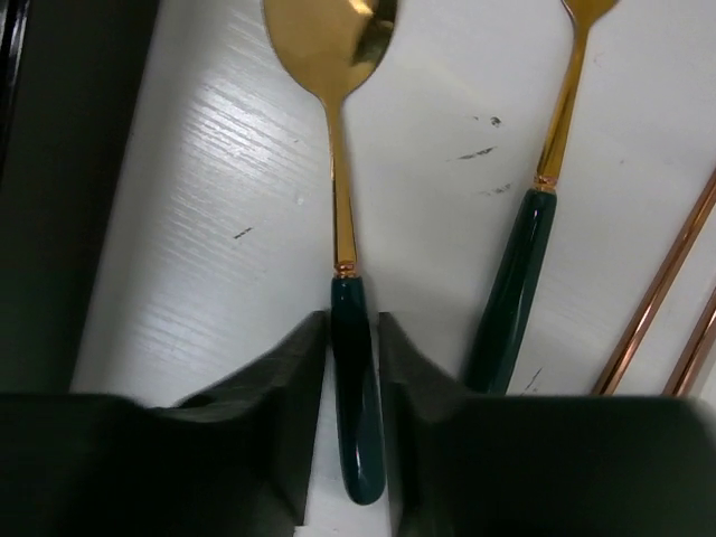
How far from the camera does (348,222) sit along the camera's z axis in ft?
0.47

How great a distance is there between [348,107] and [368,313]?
6.8cm

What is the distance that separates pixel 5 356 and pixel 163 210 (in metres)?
0.06

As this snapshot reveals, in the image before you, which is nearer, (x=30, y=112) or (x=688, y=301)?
(x=30, y=112)

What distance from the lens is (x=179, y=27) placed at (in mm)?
129

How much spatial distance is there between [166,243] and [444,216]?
92mm

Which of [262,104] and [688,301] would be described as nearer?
[262,104]

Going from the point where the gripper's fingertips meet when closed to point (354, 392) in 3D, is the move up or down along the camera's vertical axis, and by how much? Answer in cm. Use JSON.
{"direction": "down", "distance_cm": 2.4}

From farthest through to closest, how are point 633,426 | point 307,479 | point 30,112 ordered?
point 307,479 → point 30,112 → point 633,426

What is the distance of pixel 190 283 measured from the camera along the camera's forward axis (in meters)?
0.15

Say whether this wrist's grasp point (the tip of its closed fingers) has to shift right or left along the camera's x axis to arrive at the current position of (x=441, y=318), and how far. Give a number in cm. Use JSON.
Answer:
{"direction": "right", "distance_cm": 3.1}

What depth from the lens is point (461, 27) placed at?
0.437 ft

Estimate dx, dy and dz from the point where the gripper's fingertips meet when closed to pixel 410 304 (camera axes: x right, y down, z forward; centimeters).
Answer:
(2.0, -0.5, 0.3)

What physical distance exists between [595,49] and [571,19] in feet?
0.04

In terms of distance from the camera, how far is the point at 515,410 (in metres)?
0.03

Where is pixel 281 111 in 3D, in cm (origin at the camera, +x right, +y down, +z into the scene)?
(-2.7, -4.8, 13.6)

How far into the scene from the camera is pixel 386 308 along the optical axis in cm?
15.2

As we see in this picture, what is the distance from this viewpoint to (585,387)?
16.3 cm

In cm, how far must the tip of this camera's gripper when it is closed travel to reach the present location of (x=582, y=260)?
8.3

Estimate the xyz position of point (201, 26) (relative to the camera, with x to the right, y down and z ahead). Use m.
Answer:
(-0.049, -0.071, 0.129)

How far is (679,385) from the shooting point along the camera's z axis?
0.535 feet

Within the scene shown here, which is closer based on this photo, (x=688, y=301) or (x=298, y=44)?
(x=298, y=44)

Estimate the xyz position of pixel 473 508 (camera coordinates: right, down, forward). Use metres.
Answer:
(0.009, 0.020, 0.036)

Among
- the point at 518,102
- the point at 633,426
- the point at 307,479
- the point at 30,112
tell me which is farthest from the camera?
the point at 518,102

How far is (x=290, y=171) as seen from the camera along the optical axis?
14.0 cm

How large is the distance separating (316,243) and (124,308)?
0.224 ft

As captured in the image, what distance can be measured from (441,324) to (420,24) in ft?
0.32
